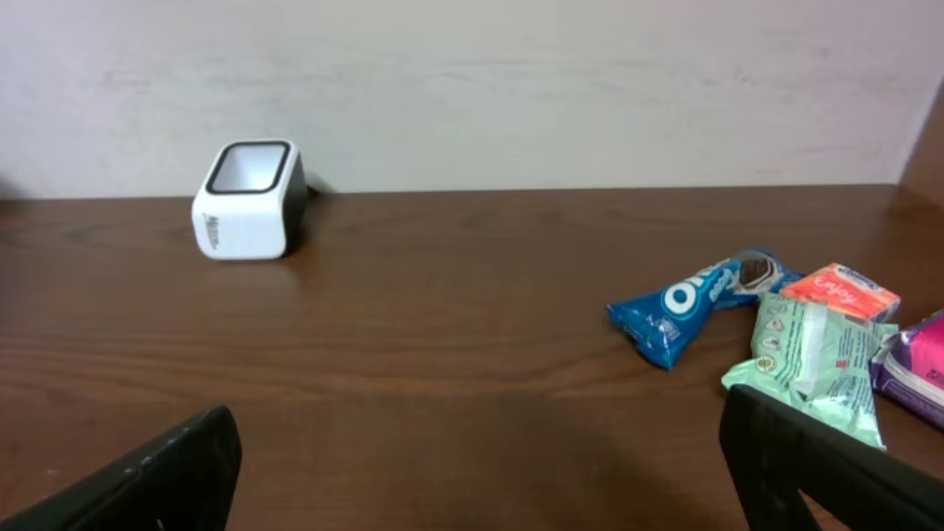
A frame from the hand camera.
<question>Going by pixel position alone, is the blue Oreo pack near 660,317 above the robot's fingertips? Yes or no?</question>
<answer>Yes.</answer>
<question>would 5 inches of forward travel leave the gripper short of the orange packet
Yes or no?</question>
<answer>Yes.</answer>
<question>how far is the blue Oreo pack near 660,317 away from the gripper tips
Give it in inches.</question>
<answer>11.1 inches.</answer>
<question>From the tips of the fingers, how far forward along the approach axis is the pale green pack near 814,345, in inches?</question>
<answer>7.2 inches.</answer>
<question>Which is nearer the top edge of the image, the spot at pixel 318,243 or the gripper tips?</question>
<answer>The spot at pixel 318,243.</answer>
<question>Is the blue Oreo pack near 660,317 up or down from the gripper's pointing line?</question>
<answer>Down.</answer>
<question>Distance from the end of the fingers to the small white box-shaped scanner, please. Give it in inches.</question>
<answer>16.7 inches.</answer>
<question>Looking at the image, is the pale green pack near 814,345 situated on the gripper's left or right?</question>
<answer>Right.</answer>
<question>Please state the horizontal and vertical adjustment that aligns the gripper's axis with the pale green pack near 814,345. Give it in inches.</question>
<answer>Right 8.7 inches, down 4.0 inches.</answer>
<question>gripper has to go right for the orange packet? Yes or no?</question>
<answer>Yes.</answer>
